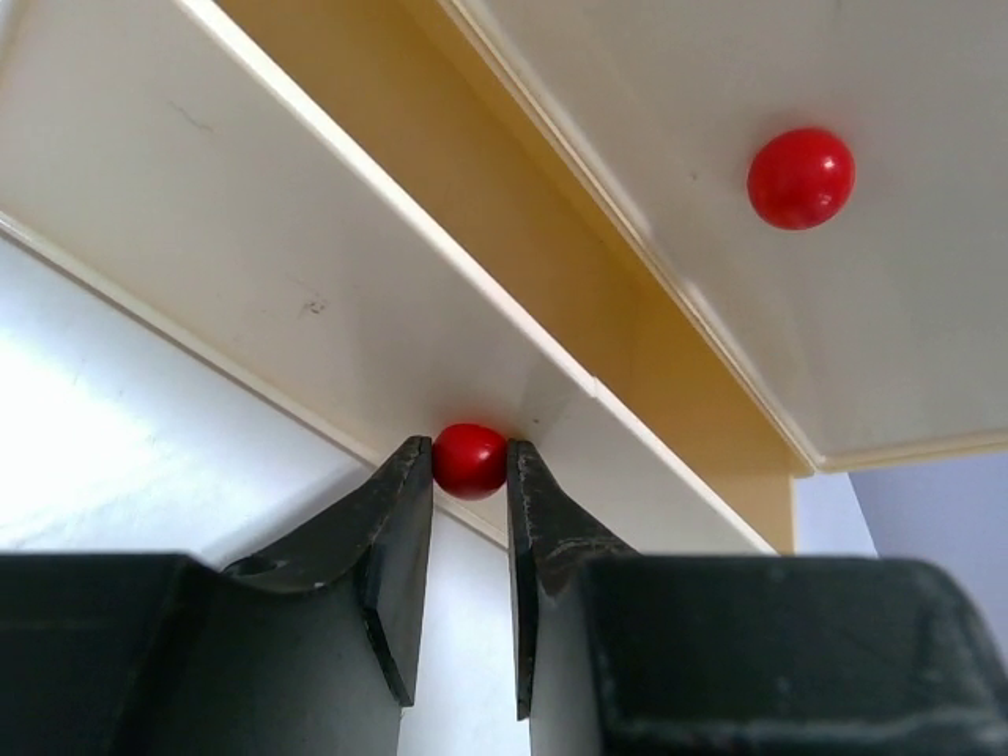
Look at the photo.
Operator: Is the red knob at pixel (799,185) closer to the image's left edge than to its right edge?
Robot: No.
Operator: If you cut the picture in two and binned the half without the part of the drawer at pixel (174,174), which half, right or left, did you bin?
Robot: Right.
